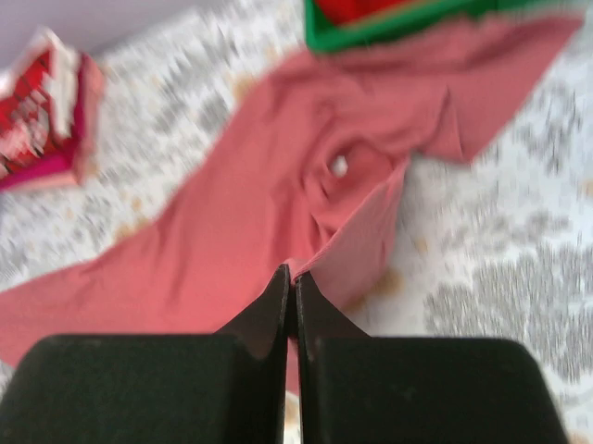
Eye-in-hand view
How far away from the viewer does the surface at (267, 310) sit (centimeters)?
9.5
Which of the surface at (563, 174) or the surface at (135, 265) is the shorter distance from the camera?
surface at (563, 174)
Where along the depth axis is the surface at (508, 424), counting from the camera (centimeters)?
2.9
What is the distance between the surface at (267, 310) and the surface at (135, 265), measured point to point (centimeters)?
42.6
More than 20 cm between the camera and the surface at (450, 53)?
Yes.
